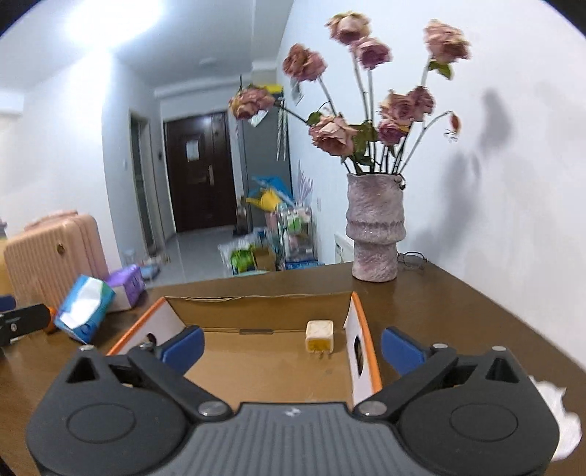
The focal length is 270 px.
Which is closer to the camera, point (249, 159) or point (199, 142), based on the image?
point (249, 159)

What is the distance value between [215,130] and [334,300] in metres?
4.645

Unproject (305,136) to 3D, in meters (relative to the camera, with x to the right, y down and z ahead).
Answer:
(0.087, -1.026, 2.034)

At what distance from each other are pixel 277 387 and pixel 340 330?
0.153 meters

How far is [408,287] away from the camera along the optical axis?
1.842 ft

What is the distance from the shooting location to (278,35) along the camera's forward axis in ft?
7.211

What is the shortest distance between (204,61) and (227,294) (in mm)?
3839

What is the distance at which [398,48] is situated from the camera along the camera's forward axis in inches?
23.01

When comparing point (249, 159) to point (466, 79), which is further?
point (249, 159)

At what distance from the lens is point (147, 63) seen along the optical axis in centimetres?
245.3

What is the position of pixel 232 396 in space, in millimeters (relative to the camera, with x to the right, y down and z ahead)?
(-79, 169, 314)

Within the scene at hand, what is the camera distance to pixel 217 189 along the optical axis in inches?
178.22

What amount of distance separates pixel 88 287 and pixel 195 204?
445.4 cm

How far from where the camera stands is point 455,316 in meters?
0.432

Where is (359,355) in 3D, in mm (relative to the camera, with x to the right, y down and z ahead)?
(79, 111, 313)

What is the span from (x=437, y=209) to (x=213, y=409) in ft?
2.359

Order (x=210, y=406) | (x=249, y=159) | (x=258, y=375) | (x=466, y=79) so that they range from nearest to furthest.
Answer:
(x=210, y=406)
(x=258, y=375)
(x=466, y=79)
(x=249, y=159)

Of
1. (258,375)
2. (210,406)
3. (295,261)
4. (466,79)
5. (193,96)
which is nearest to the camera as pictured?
(210,406)

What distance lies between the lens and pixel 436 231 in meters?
0.650

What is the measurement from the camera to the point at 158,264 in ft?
9.941

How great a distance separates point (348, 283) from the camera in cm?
61.2

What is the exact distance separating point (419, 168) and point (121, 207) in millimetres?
3048

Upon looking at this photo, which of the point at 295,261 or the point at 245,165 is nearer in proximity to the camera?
the point at 295,261
